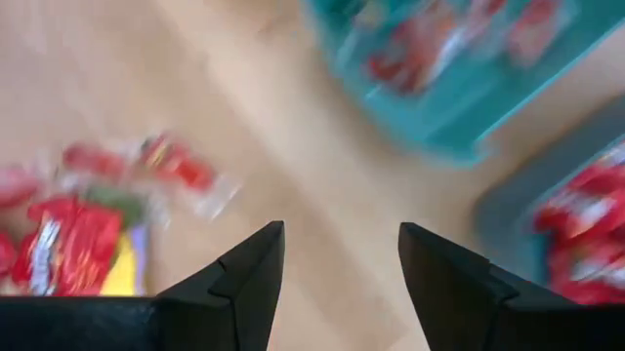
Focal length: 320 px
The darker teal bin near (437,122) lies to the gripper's right.
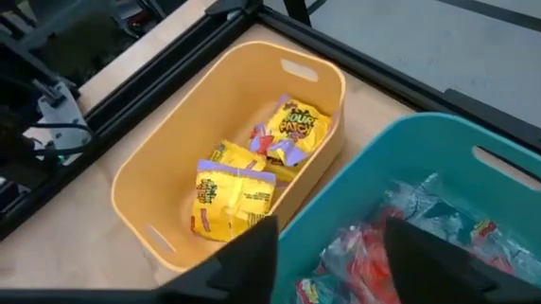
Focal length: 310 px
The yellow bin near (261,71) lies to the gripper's left.
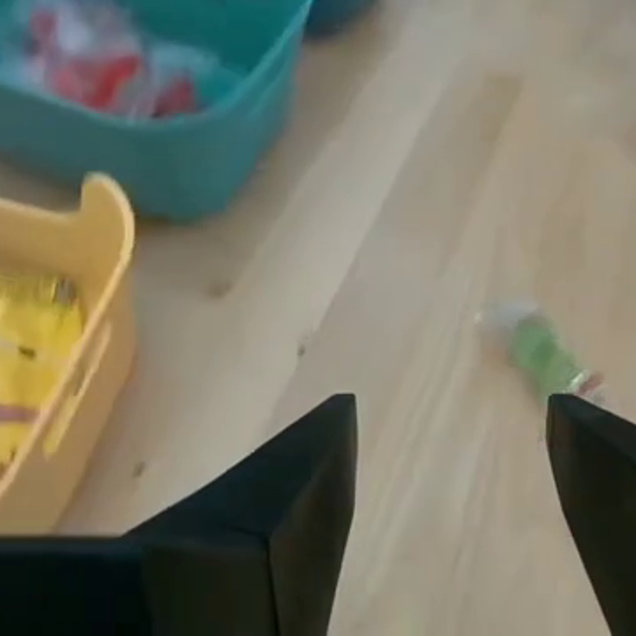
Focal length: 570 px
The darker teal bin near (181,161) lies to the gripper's left.
